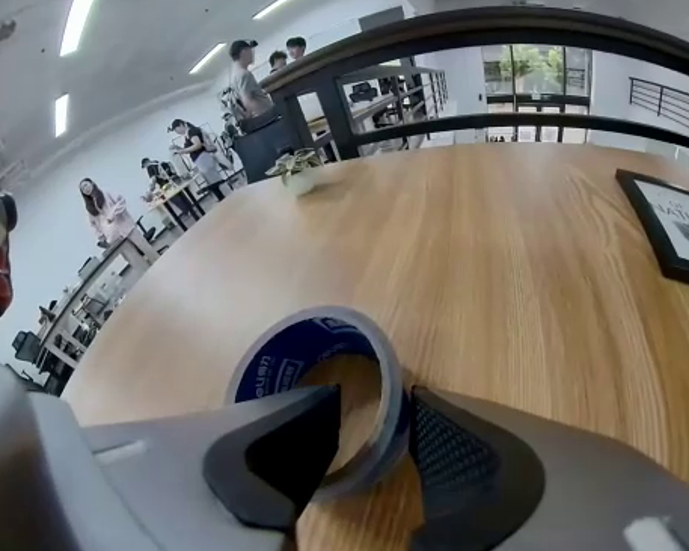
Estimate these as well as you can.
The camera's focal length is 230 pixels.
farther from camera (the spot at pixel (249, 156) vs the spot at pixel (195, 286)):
The spot at pixel (249, 156)
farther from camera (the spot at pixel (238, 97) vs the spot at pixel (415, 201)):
The spot at pixel (238, 97)
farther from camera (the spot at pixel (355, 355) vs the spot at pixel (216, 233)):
The spot at pixel (216, 233)
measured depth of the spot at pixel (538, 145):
29 cm
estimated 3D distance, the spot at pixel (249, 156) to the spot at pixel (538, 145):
186 cm
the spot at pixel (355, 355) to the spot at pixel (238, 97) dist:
251 cm
